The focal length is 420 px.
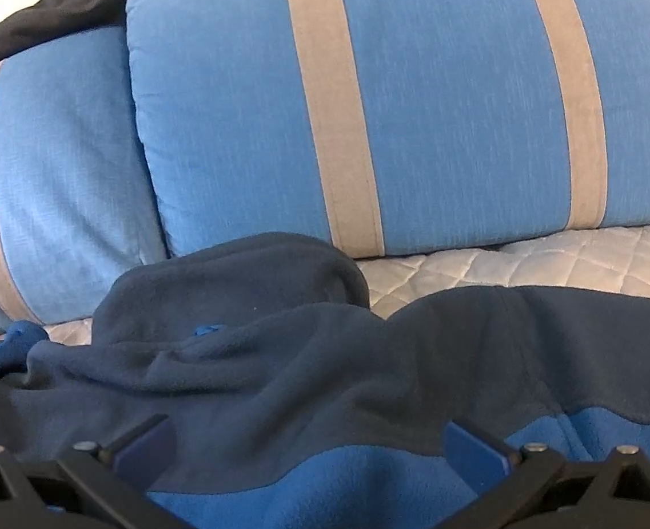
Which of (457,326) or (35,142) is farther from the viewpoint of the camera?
(35,142)

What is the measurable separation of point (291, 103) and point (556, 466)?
1.055 ft

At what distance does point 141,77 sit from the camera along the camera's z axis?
34.7cm

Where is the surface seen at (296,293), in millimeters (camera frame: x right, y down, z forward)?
(-17, 18, 259)

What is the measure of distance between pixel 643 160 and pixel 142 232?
0.485 metres

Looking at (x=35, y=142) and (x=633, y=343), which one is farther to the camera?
(x=35, y=142)

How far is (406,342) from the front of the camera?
0.723ft

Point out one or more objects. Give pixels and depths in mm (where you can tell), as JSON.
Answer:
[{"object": "blue fleece jacket", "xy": [373, 385]}, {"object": "dark garment", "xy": [87, 18], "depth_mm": 342}, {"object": "quilted bed cover", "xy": [573, 259], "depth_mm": 309}]

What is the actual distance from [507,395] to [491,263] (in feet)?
0.540

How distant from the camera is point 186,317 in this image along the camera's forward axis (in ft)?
0.883

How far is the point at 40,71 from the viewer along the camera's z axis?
335 millimetres

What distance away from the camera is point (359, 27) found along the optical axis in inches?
12.33

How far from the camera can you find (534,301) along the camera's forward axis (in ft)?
0.789

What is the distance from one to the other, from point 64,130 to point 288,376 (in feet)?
1.081

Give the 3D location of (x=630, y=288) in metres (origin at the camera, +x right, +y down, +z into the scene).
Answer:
(0.230, 0.010, 0.261)

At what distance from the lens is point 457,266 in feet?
1.151

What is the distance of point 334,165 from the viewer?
34.4 cm
